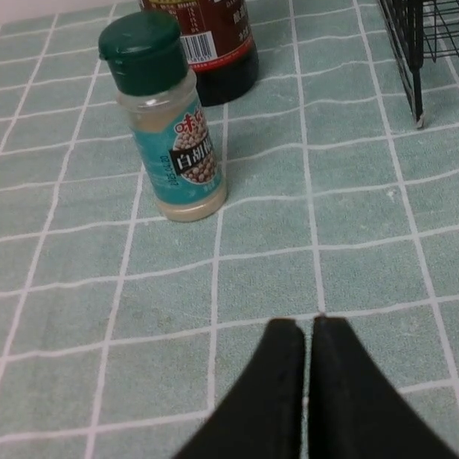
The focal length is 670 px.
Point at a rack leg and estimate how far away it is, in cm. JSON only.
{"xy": [418, 119], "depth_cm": 37.8}
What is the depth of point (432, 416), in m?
0.251
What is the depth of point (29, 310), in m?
0.320
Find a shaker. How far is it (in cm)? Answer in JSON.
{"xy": [170, 124], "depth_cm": 31.0}
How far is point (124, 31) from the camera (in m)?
0.297
